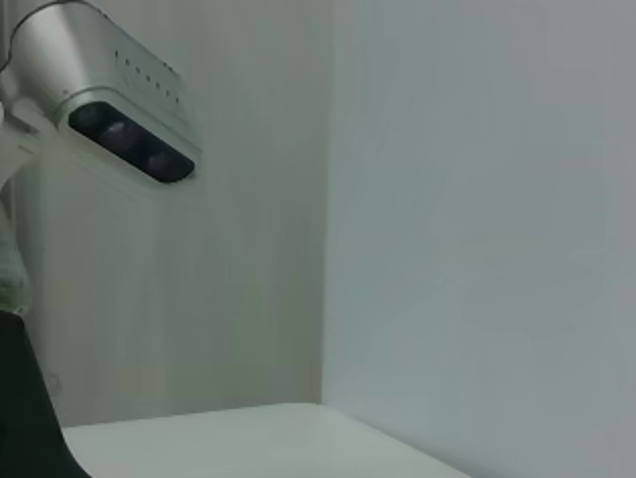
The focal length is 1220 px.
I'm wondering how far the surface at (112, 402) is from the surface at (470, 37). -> About 113.8cm.
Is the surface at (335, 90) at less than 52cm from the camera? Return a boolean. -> False
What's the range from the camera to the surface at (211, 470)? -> About 79.2cm.
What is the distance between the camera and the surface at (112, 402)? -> About 179.7cm.
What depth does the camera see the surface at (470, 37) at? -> About 79.8cm.
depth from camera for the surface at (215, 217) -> About 149.5cm.
